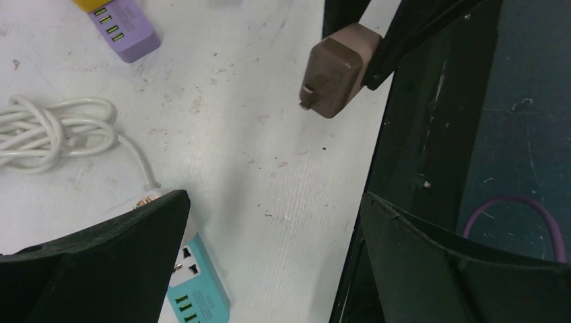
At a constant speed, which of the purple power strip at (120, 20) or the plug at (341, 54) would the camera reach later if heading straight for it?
the purple power strip
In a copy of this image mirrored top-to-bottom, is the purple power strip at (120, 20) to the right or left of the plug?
left
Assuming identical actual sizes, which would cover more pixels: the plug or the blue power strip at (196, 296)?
the plug
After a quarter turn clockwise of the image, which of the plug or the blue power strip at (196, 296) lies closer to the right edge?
the plug
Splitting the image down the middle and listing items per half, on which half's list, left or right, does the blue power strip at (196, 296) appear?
left
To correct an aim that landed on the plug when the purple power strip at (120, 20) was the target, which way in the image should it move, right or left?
left
